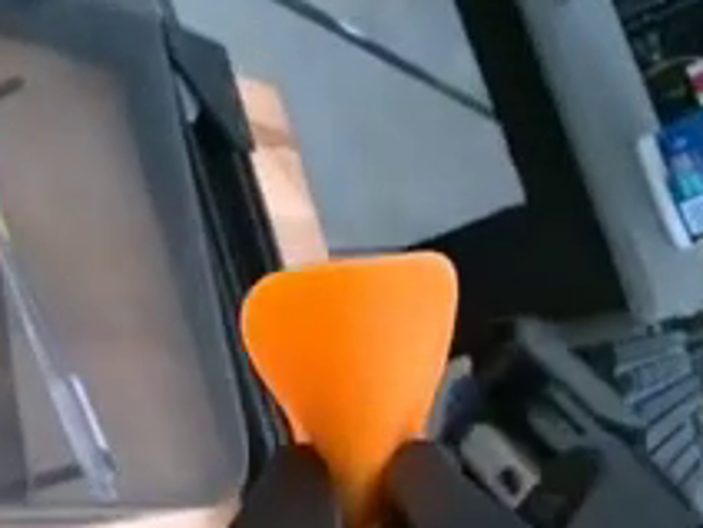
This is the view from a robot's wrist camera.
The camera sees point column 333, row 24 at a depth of 344.7 cm.
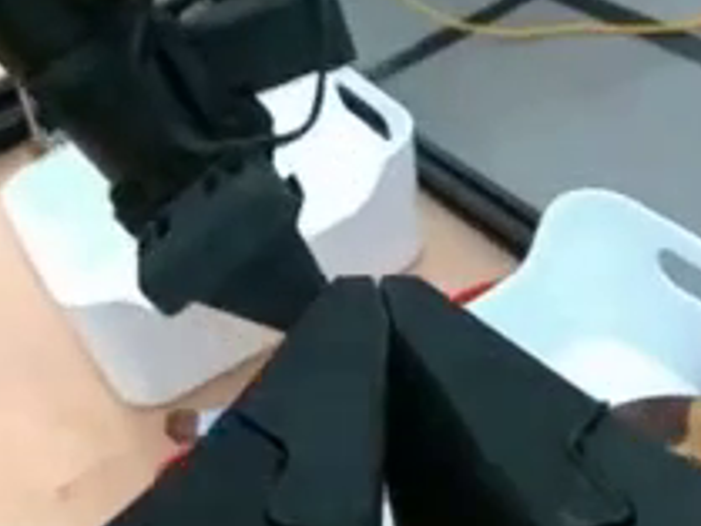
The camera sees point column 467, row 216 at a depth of 59.7 cm.
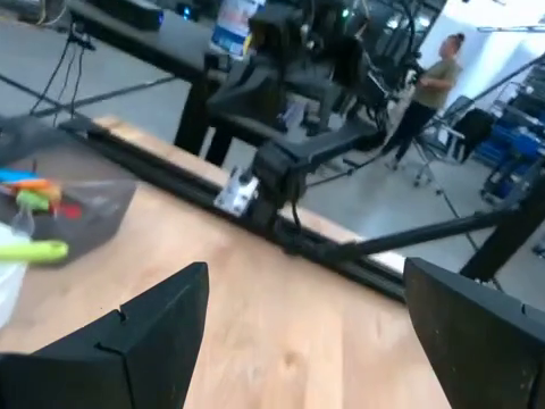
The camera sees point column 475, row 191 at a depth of 479.9 cm.
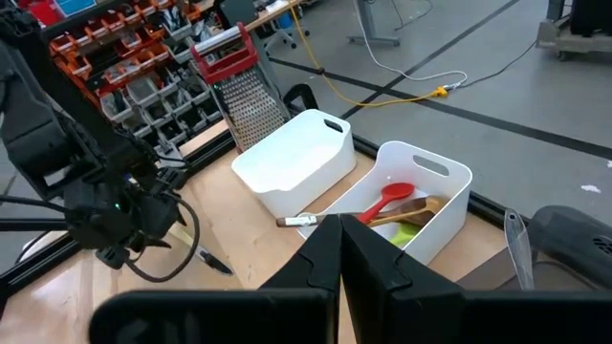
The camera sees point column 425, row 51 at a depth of 281.9 cm.
